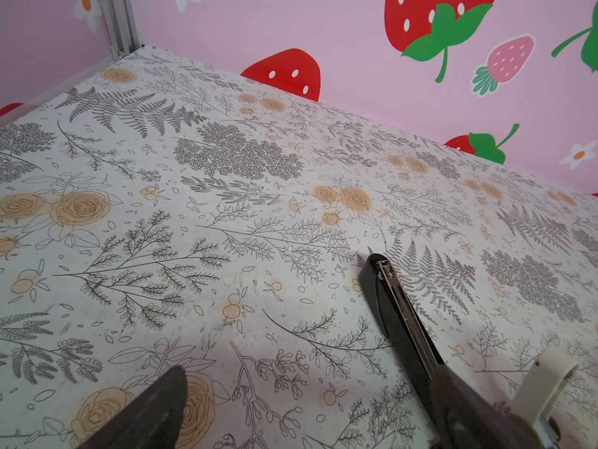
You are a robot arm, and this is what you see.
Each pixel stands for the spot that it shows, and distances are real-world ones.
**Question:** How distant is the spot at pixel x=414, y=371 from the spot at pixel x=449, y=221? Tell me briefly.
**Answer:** Estimated: 22.4cm.

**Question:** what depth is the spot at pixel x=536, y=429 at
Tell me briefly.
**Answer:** Approximately 16.9cm.

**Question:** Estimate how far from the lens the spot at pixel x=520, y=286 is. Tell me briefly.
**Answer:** 29.2cm, roughly.

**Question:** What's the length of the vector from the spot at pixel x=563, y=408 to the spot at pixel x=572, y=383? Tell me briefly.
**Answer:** Roughly 3.6cm.

